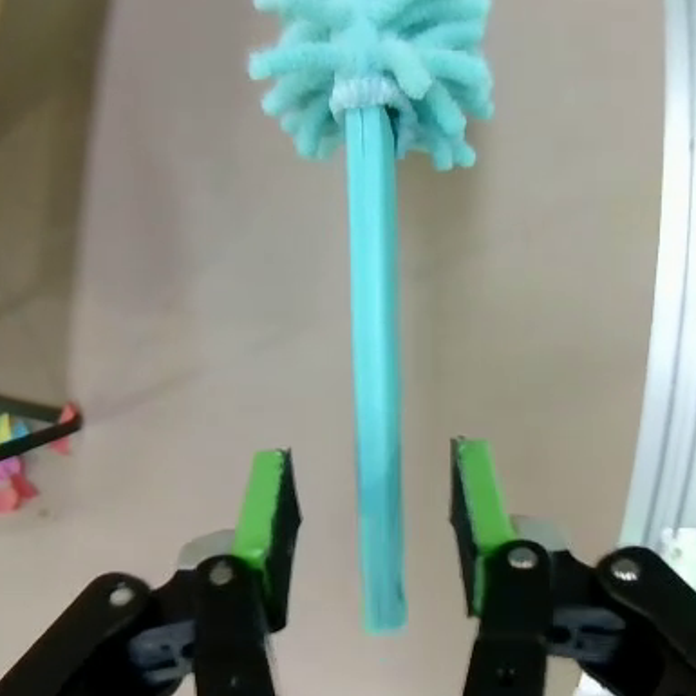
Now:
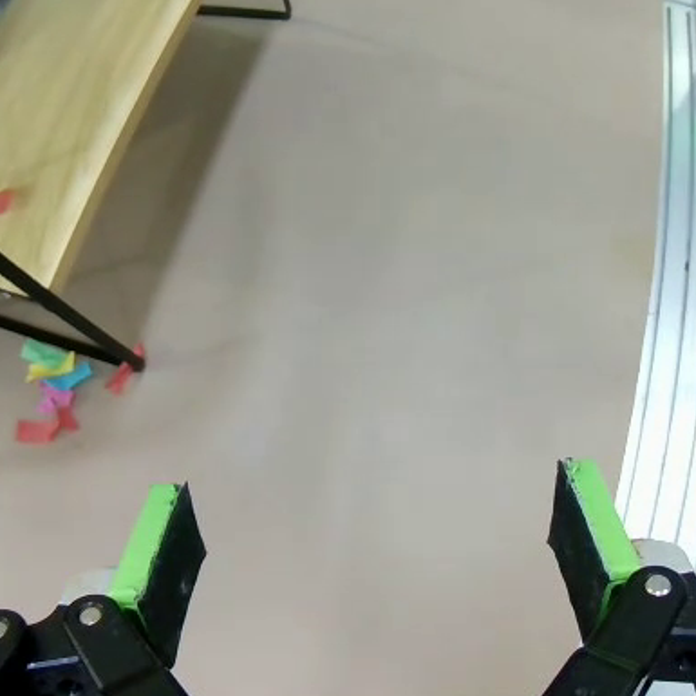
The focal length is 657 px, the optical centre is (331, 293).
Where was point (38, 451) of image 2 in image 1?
[8, 520]
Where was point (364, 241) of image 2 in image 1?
[296, 230]
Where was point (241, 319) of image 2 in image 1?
[172, 351]
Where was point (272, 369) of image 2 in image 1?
[220, 407]
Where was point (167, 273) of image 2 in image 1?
[76, 305]
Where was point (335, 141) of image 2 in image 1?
[235, 92]
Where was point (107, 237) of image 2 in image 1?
[0, 269]
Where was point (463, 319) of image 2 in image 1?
[433, 317]
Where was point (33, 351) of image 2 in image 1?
out of view
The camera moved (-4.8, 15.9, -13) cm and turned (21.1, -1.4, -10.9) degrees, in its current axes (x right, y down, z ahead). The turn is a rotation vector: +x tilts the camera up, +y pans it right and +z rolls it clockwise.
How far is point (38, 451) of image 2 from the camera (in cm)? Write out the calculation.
Same point in image 1: (8, 520)
Lens distortion: too large to triangulate
Estimated depth ≈ 52.5 cm
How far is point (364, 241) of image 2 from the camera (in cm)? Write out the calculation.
Same point in image 1: (296, 230)
Lens distortion: small
Without the rotation = (296, 230) rotated by (-21.1, 1.4, 10.9) degrees = (301, 471)
Shift in y = 471 - 241 = 230 px
Pixels from centre = 471 - 293 = 178 px
Depth = (focal length * move down - pixels from centre * move ahead) / shift = (657 * 15.9 - 178 * (-13)) / 230 = (10446.3 - (-2314)) / 230 = 12760.3 / 230 = 55.5 cm
